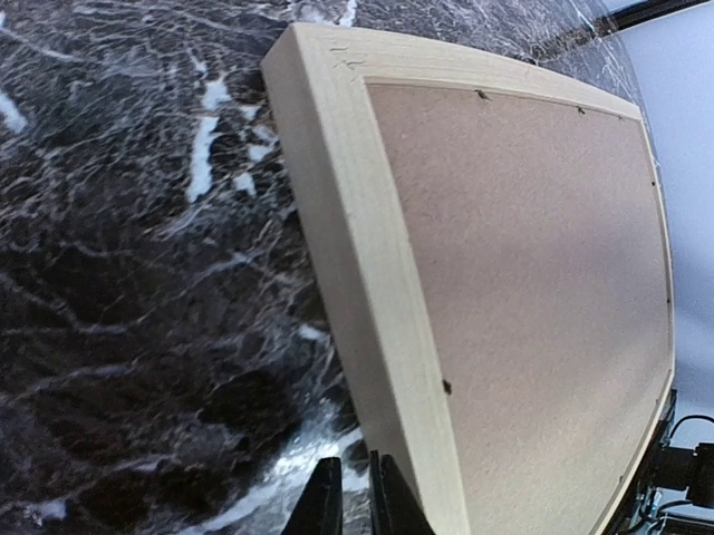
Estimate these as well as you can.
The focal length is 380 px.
Of the spot at pixel (605, 226) and the spot at pixel (437, 217), nearest the camera position is the spot at pixel (437, 217).
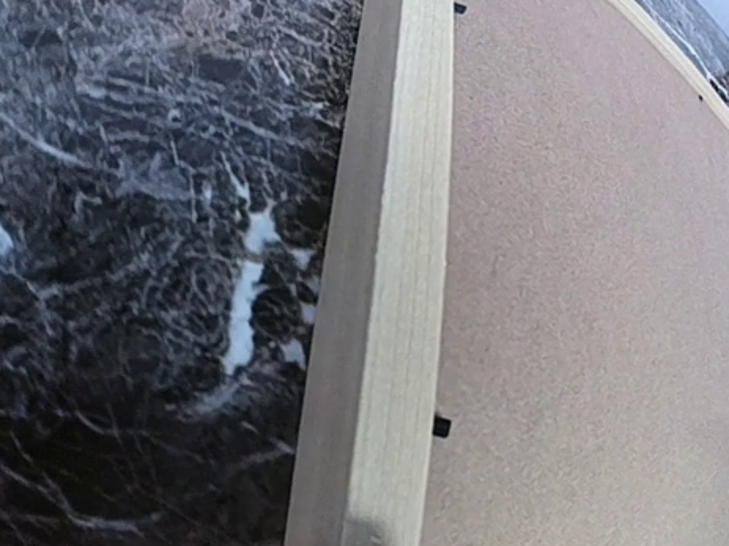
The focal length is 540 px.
Of the spot at pixel (706, 394) and the spot at pixel (27, 334), nearest the camera position is the spot at pixel (27, 334).
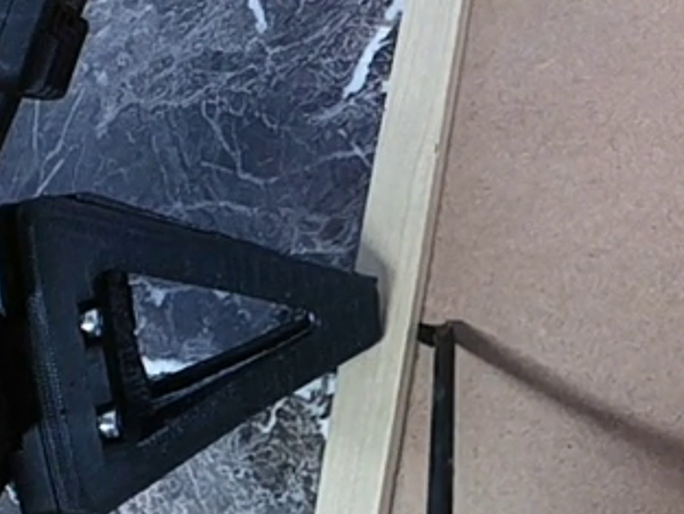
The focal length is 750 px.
Of the spot at pixel (409, 171) and the spot at pixel (547, 121), nearest the camera position is the spot at pixel (547, 121).
